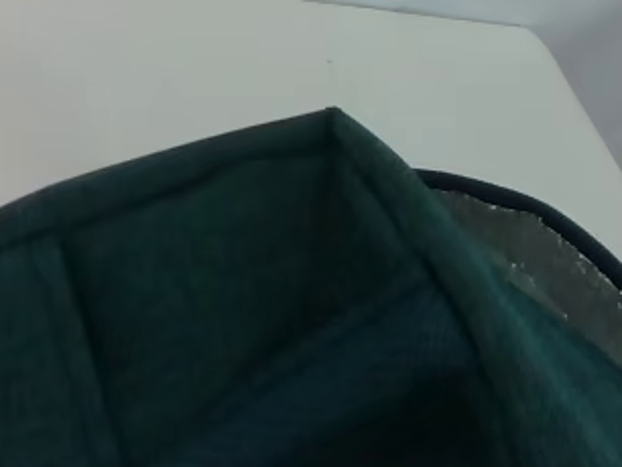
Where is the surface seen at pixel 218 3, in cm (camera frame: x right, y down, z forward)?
(-4.9, -12.3, 65.5)

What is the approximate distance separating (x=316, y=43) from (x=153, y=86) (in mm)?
158

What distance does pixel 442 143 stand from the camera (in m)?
0.765

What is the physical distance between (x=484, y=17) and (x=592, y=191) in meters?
0.149

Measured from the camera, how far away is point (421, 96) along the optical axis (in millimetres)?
775

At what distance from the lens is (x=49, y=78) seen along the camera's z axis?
0.528 meters

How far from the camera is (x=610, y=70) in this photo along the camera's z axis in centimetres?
118.0

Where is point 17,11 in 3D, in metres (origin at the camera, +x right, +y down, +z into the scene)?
(-0.128, -0.097, 0.535)

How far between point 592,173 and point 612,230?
0.050 meters

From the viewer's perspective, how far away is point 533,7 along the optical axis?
913mm

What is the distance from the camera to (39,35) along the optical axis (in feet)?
1.762

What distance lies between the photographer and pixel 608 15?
40.00 inches

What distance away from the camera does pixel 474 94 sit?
829 mm

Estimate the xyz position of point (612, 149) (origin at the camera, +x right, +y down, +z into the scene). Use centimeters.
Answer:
(37.4, -10.5, 153.4)

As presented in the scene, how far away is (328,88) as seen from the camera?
0.695 metres
